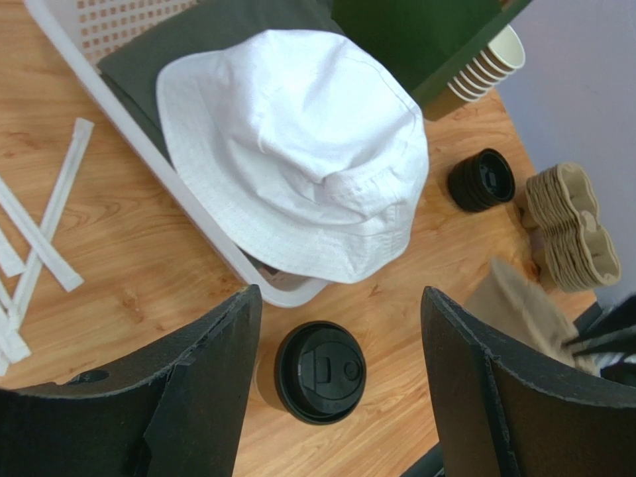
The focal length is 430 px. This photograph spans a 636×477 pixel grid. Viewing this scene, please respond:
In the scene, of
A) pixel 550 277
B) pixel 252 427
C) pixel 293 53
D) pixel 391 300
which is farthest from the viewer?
pixel 550 277

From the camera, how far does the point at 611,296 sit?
2.797 feet

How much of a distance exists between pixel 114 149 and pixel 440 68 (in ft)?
1.18

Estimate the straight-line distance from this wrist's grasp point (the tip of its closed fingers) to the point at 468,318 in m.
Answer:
0.05

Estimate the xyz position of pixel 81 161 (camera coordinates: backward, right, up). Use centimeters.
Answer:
(-42.5, -22.7, 7.4)

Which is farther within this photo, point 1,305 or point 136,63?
point 136,63

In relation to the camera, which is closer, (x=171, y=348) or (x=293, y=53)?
(x=171, y=348)

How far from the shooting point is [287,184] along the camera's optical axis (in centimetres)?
36.9

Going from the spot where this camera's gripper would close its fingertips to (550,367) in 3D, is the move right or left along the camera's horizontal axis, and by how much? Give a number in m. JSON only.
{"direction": "right", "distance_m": 0.036}

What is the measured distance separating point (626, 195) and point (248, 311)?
0.90 metres

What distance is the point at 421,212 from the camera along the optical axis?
639 mm

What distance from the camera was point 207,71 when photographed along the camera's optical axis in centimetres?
34.5

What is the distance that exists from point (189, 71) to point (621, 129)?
0.78m

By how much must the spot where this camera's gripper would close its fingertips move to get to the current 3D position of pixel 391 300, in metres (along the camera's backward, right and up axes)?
(-0.410, 0.088, -0.061)

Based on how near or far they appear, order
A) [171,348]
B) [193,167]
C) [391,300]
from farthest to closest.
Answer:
[391,300] → [193,167] → [171,348]

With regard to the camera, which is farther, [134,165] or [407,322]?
[407,322]

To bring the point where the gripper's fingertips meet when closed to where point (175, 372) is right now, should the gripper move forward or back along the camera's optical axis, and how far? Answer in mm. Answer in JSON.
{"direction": "back", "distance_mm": 72}

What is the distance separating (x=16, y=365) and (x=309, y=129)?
0.30 m

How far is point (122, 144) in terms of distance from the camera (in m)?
0.45

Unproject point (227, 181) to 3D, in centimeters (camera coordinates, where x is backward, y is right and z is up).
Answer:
(-38.6, -7.9, 5.0)

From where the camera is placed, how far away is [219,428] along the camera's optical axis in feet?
0.33

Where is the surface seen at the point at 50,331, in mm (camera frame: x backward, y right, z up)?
(-370, -223, -78)

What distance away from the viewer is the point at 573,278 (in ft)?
2.22

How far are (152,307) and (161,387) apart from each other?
0.37m

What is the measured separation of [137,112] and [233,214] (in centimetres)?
12.0

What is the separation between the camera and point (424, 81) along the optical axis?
490mm

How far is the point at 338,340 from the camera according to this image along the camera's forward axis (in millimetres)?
382
